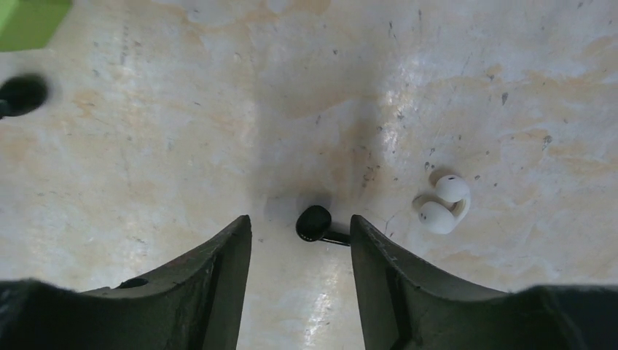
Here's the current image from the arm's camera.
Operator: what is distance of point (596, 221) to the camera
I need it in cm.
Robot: 15.4
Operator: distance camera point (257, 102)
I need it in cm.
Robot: 13.8
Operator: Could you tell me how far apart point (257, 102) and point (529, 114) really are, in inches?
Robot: 4.6
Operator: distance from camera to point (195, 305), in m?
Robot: 0.069
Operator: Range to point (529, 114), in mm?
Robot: 134
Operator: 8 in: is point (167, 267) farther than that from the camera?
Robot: No.
